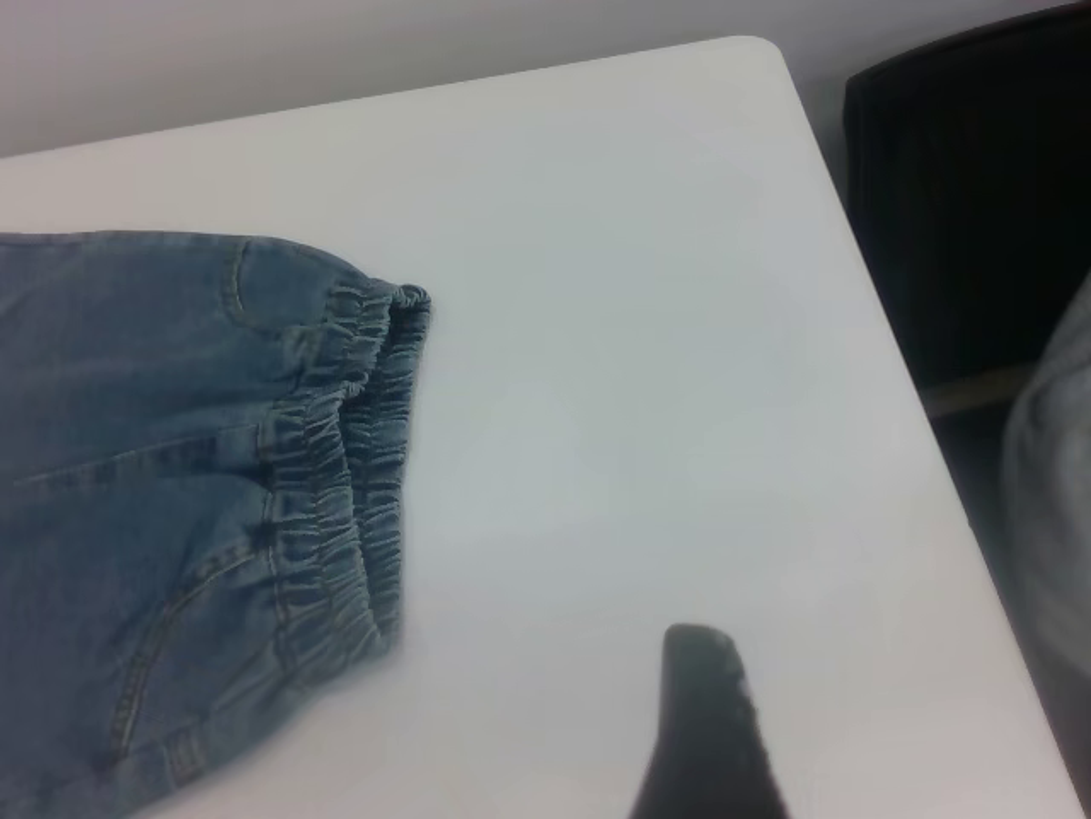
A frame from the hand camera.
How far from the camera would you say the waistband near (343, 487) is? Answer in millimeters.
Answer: It's about 522 mm away.
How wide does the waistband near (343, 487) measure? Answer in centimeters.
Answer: The waistband near (343, 487): about 7.1 cm.
